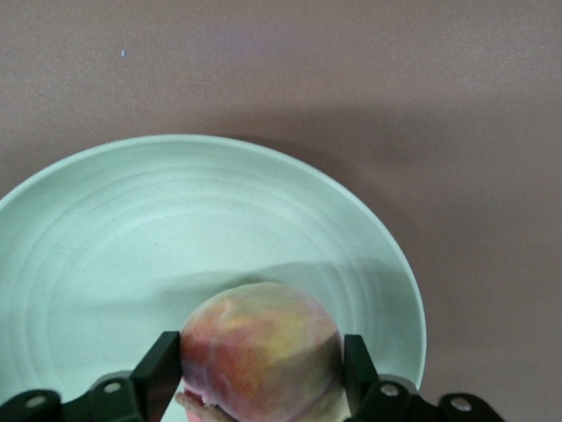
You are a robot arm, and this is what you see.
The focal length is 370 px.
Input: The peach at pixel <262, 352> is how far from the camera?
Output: That's 0.135m.
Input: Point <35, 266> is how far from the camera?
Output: That's 0.175m.
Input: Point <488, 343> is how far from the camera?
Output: That's 0.211m.
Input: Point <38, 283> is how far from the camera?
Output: That's 0.179m.
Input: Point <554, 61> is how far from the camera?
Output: That's 0.175m.
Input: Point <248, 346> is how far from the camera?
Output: That's 0.136m.
